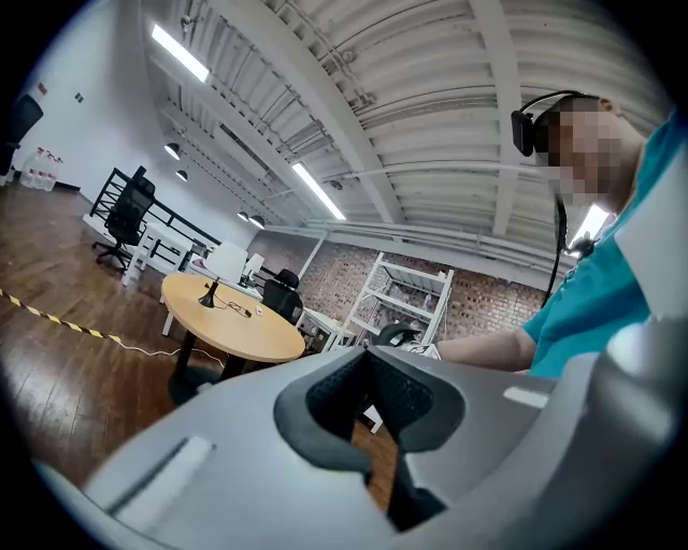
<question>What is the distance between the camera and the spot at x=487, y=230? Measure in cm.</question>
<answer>232.0</answer>
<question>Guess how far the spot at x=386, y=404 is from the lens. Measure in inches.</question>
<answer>3.0</answer>
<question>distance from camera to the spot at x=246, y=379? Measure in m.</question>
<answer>0.058</answer>
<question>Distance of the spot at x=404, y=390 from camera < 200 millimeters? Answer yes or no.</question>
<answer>Yes.</answer>
